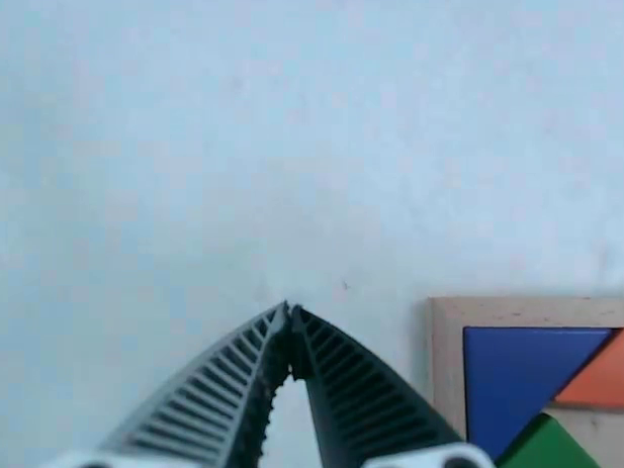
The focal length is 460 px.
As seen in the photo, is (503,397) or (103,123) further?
(103,123)

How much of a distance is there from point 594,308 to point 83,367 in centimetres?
18.2

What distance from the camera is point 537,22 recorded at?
17.2 cm

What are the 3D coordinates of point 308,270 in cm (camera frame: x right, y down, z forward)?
(-0.1, 1.3, 16.6)

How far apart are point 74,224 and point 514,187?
0.164 m

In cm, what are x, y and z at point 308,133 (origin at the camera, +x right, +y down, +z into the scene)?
(-0.1, -3.8, 17.3)

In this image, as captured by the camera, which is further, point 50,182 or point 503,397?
point 50,182

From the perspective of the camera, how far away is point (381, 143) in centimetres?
17.0

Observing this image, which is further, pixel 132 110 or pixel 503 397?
pixel 132 110

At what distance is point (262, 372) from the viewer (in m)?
0.101

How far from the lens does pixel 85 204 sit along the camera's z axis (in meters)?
0.176

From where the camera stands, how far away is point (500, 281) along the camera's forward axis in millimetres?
160

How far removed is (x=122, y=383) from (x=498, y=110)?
0.555 feet

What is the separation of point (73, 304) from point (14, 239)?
0.036m

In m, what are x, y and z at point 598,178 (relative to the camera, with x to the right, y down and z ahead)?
(0.102, -0.020, 0.163)

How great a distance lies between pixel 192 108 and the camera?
0.583 ft

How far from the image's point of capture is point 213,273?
0.552ft

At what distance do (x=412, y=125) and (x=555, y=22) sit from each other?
0.217 ft

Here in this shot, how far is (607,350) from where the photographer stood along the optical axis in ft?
0.497

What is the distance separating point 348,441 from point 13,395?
0.145 metres

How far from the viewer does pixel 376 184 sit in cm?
16.8
